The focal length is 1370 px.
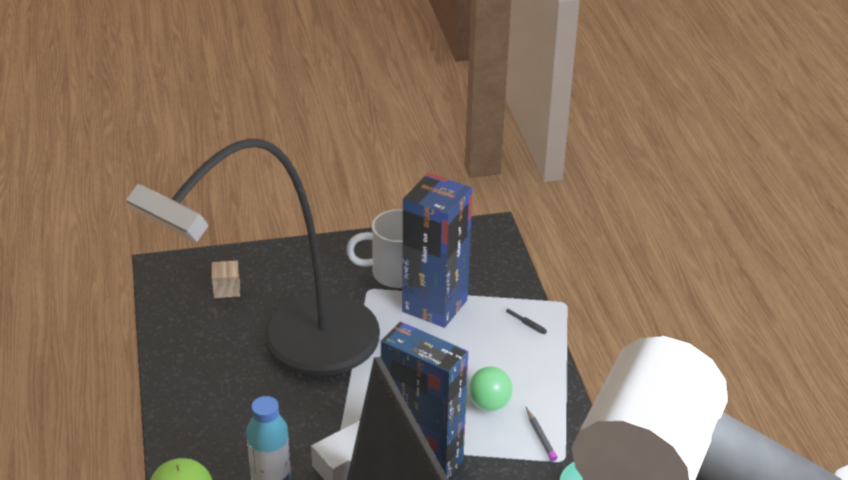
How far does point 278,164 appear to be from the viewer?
3.632 meters

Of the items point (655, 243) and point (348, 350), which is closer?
point (348, 350)

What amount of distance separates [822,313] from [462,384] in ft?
6.036

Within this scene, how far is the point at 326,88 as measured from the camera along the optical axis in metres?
3.931

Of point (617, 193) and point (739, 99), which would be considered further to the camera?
point (739, 99)

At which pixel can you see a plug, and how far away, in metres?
(528, 322), 1.857 metres

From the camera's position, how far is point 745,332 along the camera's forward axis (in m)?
3.136

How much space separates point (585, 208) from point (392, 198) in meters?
0.495

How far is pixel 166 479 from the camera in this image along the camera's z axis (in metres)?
1.554

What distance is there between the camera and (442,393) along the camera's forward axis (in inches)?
61.30

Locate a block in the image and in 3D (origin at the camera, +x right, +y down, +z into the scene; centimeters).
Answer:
[225,279], at (-27.3, 5.4, 188.5)

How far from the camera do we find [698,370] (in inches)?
47.78

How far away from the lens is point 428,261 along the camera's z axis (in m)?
1.802

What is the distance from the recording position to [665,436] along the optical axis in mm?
1149

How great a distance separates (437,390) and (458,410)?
5.2cm

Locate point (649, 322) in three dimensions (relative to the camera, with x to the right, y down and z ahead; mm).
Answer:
(520, 190, 3158)

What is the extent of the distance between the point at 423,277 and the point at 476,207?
1.682 m

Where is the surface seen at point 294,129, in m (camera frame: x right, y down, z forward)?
(-0.356, -0.304, 3.763)
